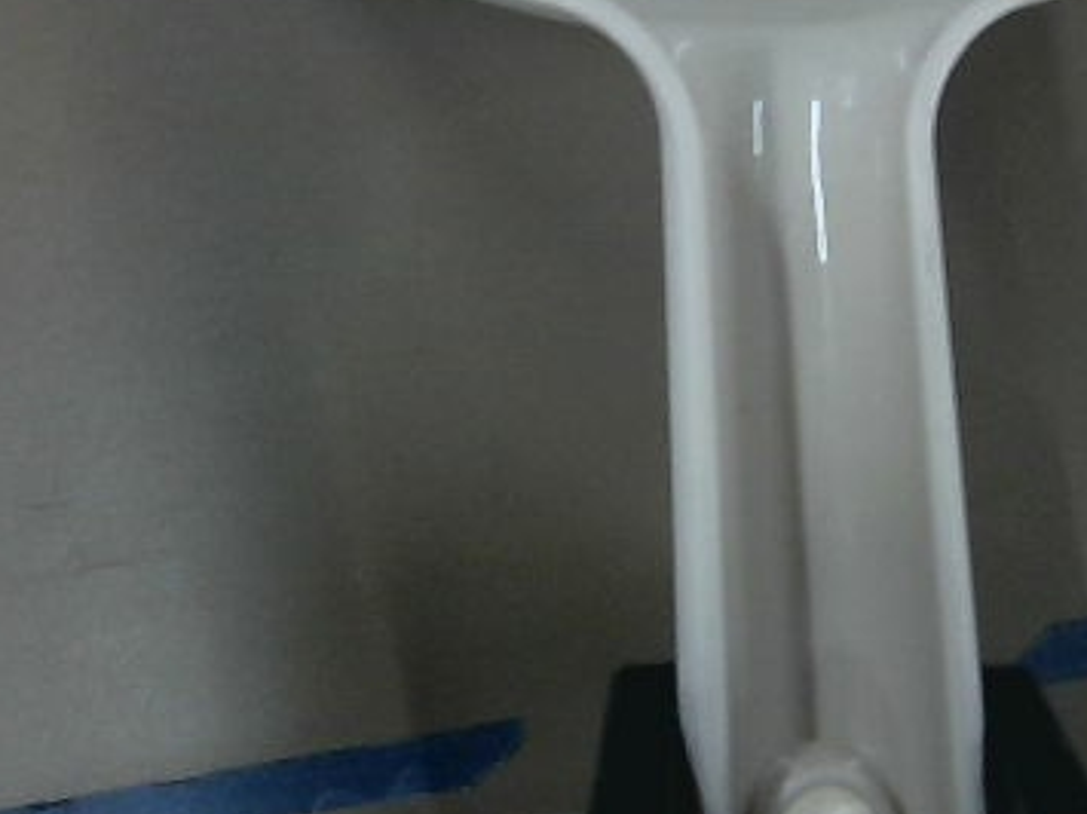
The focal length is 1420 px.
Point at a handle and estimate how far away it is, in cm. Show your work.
Pixel: (822, 546)
Opposite edges: (675, 516), (959, 498)
Span in the image = sqrt((959 - 675)**2 + (516 - 498)**2) = 285 px
True span ~ 3.2 cm
Distance = focal length * true span / span in the image = 1420 * 3.2 / 285 = 15.9 cm
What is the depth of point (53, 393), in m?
0.237
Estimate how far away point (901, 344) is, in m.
0.163
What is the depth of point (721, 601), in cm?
15.7
